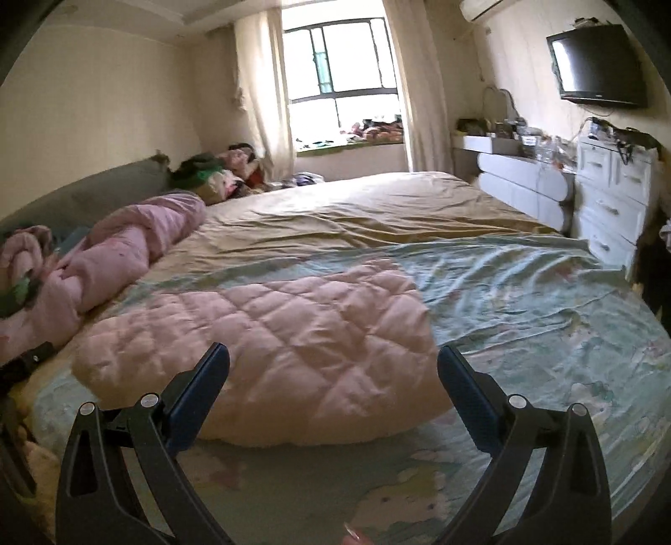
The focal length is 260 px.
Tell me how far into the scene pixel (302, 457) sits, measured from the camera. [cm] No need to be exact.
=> around 24 centimetres
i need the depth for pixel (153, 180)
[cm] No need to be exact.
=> around 163 centimetres
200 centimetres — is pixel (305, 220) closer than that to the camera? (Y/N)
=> Y
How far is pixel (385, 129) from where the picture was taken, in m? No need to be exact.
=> around 2.53 metres
